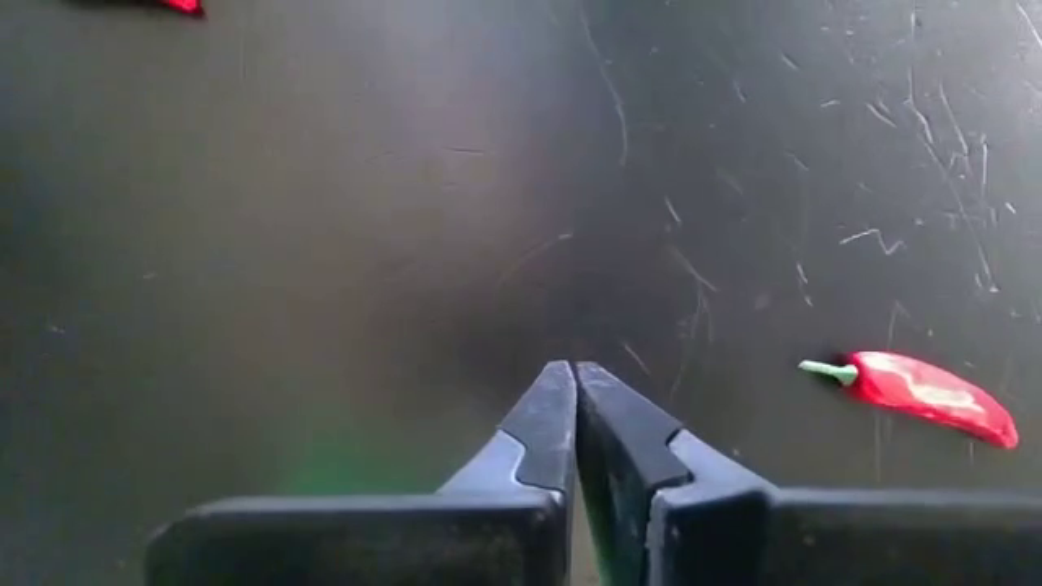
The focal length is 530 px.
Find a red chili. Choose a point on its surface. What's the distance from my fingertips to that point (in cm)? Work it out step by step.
Where the fingertips would meet: at (582, 384), depth ≈ 10.9 cm
Red chili: at (920, 393), depth ≈ 14.2 cm
Ahead = object depth - fingertip depth = 14.2 - 10.9 = 3.3 cm
Right of the fingertips ≈ 9.5 cm
Down from the fingertips ≈ 0.8 cm
Total distance = √(ahead² + right² + down²) = √(3.3² + 9.5² + 0.8²) = 10.1 cm
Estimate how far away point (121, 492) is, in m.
0.156
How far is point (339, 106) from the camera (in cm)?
15.4
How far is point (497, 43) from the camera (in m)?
0.154
